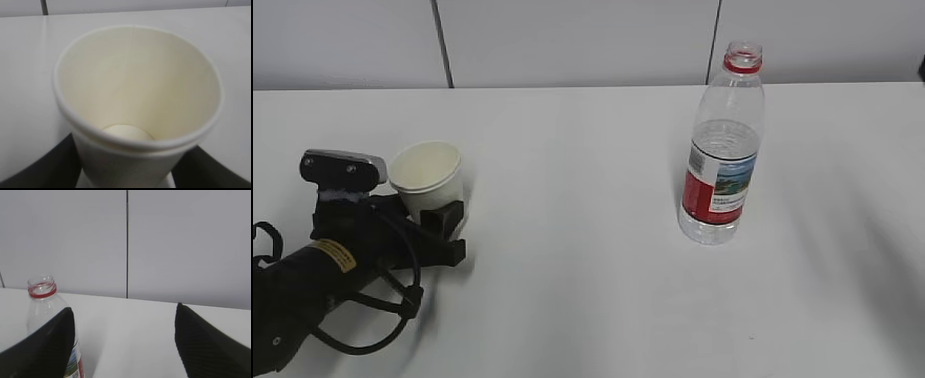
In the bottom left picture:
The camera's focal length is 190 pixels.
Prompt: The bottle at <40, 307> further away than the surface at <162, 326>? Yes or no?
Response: No.

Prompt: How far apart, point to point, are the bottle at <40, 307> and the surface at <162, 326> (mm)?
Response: Approx. 319 millimetres.

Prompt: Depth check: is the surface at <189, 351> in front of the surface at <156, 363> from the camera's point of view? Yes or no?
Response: Yes.

